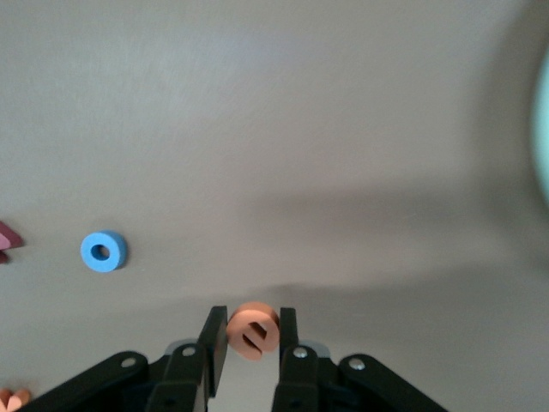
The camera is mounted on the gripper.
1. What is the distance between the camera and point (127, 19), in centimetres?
17.8 cm
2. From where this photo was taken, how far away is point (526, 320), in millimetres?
194 mm
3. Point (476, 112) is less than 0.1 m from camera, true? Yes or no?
no
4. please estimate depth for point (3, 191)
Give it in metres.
0.202 m
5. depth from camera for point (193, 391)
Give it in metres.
0.092 m
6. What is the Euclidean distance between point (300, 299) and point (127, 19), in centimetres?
18.6 cm
